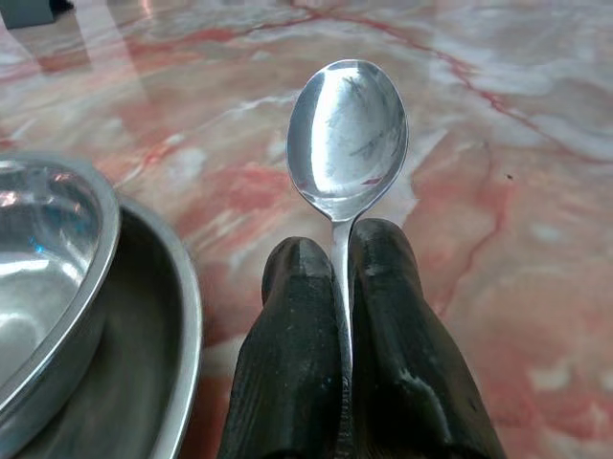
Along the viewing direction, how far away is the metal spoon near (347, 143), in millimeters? 123 mm
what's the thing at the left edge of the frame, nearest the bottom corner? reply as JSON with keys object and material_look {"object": "round bowls or dishes, one sitting inside the other", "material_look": "shiny silver metal"}
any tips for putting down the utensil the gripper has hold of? Lower it slowly until it's nearly touching the surface, then open the fingers gently so it doesn't clatter or bounce.
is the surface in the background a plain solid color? No, it has a marbled pattern with reddish and whitish veins.
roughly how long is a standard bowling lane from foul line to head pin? 60 feet, about 18.3 m
